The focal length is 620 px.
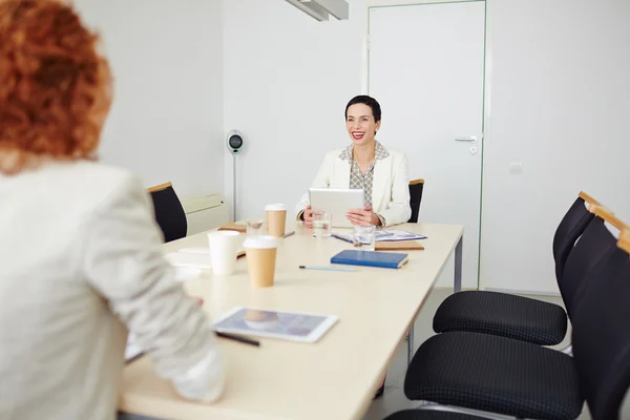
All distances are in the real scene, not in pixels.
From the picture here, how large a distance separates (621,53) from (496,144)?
107cm

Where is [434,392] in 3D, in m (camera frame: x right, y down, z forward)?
(0.31, 0.47, 1.60)

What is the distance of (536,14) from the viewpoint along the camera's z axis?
4574mm

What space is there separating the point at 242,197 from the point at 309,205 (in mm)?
2546

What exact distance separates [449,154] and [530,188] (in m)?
0.66

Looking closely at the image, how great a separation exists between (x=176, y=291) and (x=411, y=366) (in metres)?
1.06

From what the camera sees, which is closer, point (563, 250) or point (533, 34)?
point (563, 250)

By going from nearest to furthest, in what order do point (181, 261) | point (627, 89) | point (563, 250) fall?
point (181, 261) → point (563, 250) → point (627, 89)

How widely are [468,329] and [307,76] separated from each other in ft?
11.2

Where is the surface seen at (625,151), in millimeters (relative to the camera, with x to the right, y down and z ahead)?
(2269, -426, 4523)

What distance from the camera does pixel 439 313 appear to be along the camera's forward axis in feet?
7.75

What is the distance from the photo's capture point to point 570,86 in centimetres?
457

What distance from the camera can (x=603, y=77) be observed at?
177 inches

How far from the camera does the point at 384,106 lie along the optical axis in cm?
496

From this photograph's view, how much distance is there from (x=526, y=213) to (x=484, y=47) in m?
1.30

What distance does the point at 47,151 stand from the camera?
2.74ft

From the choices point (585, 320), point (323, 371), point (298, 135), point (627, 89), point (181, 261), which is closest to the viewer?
point (323, 371)

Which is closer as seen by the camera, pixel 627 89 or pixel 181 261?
pixel 181 261

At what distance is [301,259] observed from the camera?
2092 millimetres

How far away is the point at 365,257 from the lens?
203 centimetres

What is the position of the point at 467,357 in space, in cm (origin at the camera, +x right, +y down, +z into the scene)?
(44, 42, 178)

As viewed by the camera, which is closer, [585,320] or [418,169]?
[585,320]

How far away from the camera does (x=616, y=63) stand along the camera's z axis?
448 cm
